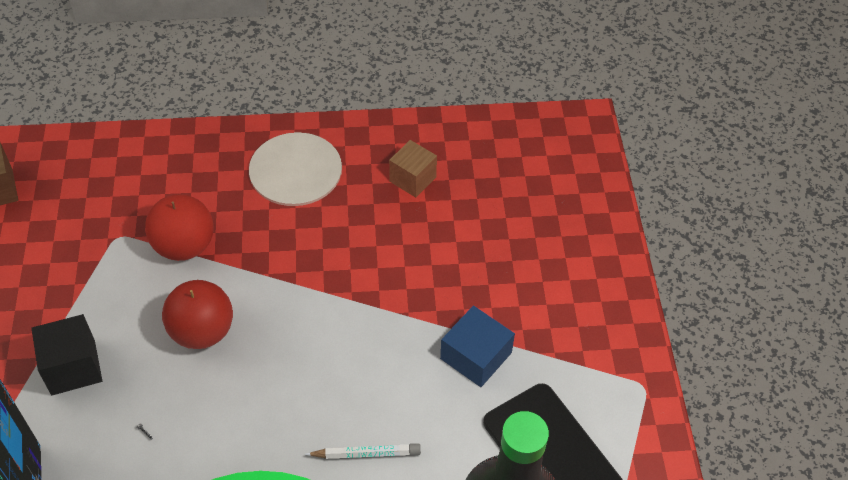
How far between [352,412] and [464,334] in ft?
0.433

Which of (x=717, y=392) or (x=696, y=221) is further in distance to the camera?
(x=696, y=221)

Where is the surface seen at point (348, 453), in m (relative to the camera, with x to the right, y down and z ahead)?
(-0.070, 0.199, 1.030)

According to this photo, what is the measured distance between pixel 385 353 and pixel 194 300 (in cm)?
19.5

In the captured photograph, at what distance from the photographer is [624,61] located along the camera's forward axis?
2.663 metres

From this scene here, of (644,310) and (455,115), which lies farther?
(455,115)

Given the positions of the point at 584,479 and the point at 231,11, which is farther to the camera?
the point at 231,11

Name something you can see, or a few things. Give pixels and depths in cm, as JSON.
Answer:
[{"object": "block", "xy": [477, 346], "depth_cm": 106.7}, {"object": "coaster", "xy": [295, 169], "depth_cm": 123.8}]

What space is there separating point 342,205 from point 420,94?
4.624ft

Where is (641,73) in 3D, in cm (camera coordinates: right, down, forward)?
(52.0, -39.8, 264.0)

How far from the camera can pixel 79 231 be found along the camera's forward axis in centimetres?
118.7

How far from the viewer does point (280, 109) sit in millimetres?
2553

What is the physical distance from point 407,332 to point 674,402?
10.72 inches

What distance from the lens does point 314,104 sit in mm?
2564

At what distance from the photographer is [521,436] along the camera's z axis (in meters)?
0.723

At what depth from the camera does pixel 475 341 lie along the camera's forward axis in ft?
3.512

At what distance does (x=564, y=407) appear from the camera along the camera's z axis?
41.85 inches

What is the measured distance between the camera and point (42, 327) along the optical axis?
1.058m
